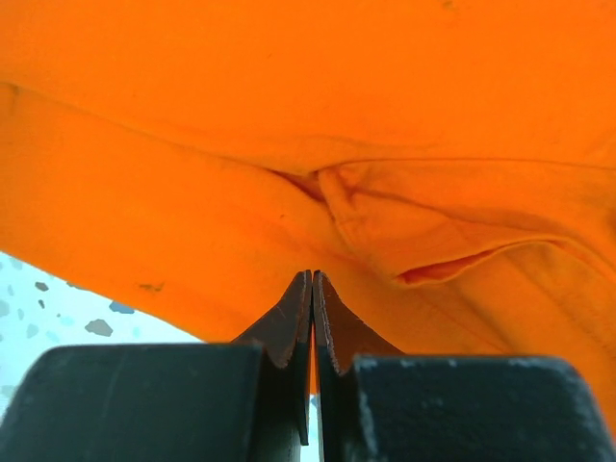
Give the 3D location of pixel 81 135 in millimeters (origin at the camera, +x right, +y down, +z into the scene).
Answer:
(-127, -55, 204)

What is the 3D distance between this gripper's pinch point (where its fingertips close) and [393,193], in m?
0.05

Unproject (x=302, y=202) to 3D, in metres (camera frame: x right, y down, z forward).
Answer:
(-0.006, -0.016, 0.178)

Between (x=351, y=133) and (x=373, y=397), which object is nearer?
(x=373, y=397)

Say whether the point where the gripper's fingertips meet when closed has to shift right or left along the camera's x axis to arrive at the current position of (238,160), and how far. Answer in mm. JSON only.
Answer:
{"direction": "left", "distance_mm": 35}

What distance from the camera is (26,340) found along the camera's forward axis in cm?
25.4

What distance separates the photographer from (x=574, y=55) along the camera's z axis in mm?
137

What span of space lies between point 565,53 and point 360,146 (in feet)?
0.27

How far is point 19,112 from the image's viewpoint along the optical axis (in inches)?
8.30

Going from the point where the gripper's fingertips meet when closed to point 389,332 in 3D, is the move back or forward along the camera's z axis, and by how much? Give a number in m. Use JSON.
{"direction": "forward", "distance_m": 0.031}

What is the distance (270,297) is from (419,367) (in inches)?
6.58

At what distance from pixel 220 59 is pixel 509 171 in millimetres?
136

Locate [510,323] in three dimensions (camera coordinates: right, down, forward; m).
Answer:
(0.083, 0.037, 0.159)

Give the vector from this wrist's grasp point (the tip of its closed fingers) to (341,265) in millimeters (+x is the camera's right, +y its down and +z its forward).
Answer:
(14, -4, 32)

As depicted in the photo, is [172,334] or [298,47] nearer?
[298,47]

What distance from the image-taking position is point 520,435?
0.03 meters

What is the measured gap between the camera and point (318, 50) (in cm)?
16.2

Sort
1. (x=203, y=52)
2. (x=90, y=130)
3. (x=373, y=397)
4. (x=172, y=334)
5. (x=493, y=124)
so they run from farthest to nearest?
(x=172, y=334)
(x=90, y=130)
(x=203, y=52)
(x=493, y=124)
(x=373, y=397)

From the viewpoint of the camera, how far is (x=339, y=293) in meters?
0.18

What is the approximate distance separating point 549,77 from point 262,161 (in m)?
0.12

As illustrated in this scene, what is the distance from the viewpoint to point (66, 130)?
0.20 meters

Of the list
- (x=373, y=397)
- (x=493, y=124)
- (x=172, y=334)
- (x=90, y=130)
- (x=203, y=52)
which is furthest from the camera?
(x=172, y=334)

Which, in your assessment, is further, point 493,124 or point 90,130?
point 90,130

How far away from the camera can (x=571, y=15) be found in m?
0.14

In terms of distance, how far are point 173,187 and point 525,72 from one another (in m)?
0.17

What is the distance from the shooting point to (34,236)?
22.5 centimetres

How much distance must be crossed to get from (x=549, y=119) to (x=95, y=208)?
225 millimetres
